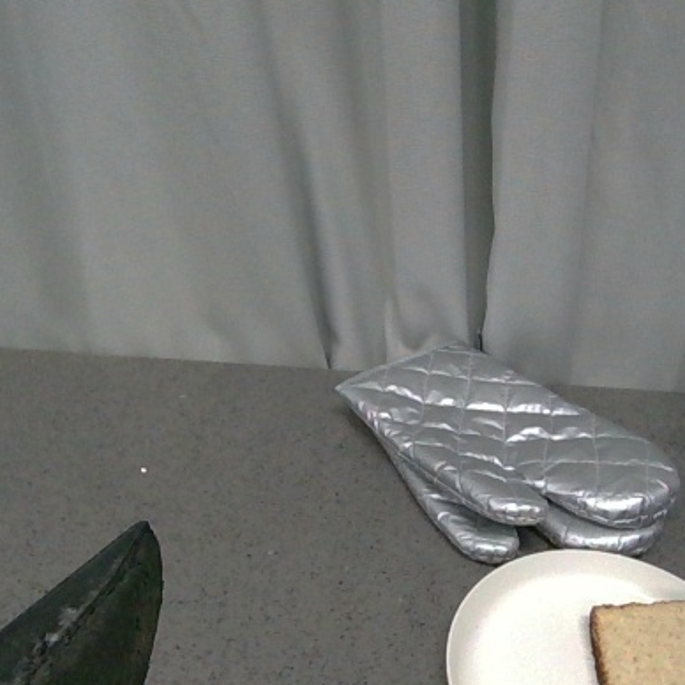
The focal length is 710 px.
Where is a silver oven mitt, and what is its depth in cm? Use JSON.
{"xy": [481, 442], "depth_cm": 55.6}
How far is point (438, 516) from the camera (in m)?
0.512
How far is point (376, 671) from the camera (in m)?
0.416
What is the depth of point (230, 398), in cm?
66.5
